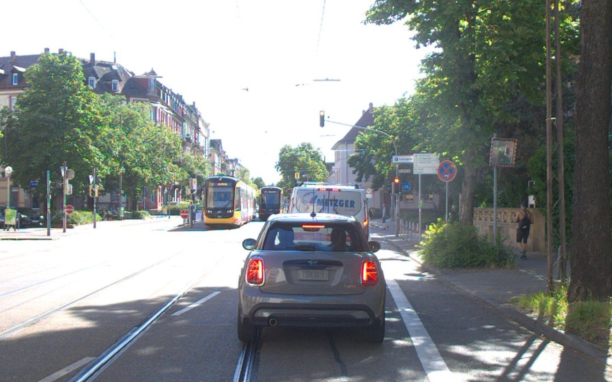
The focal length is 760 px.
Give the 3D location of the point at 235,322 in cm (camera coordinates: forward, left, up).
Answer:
(1025, 96, -170)

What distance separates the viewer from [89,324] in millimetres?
9919

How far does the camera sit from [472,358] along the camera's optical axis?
26.1 ft

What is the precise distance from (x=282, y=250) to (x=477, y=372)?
2497 mm

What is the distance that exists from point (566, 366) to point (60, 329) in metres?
6.14

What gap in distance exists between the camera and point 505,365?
7.64 meters

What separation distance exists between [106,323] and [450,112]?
41.4ft

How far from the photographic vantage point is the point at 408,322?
34.5 feet

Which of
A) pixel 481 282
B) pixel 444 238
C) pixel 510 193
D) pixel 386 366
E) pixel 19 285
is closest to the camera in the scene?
pixel 386 366

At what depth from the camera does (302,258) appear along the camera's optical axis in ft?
27.4

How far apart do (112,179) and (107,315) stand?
6844 cm

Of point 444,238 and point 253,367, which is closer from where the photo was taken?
point 253,367

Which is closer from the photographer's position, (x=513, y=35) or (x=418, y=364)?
(x=418, y=364)

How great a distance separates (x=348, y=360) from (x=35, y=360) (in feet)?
10.3

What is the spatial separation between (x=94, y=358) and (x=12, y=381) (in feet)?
3.80

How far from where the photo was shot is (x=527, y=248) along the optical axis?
22.3 meters

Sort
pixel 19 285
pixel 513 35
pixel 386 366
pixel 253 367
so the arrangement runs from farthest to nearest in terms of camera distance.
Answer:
pixel 513 35 → pixel 19 285 → pixel 253 367 → pixel 386 366

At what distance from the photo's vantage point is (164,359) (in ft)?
24.8

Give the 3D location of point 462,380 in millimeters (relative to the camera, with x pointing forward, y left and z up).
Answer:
(6838, -1426, -1648)

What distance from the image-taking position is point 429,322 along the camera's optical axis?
10416 millimetres

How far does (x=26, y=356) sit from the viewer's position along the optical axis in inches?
307

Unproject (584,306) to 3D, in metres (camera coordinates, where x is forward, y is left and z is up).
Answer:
(10.09, -3.76, -1.49)

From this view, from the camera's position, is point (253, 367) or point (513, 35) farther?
point (513, 35)
